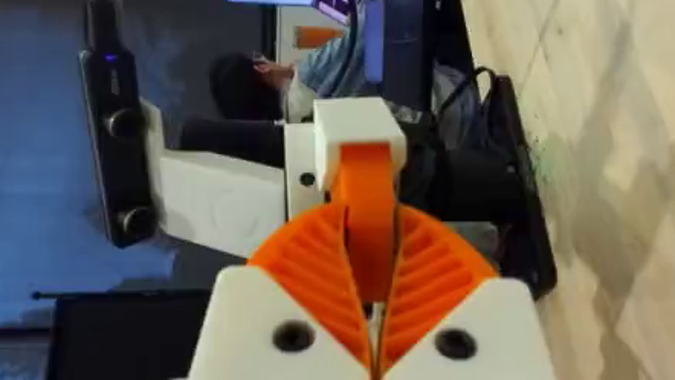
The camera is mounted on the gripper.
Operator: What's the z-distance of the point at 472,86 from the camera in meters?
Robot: 0.552 m
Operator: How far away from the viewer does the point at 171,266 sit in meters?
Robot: 2.106 m
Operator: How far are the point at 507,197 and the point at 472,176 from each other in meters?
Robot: 0.034 m
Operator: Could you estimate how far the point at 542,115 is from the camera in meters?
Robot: 0.424 m
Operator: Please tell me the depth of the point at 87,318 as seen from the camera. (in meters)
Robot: 1.646 m
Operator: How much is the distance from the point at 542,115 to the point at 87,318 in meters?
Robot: 1.563 m
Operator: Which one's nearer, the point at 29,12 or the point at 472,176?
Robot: the point at 472,176
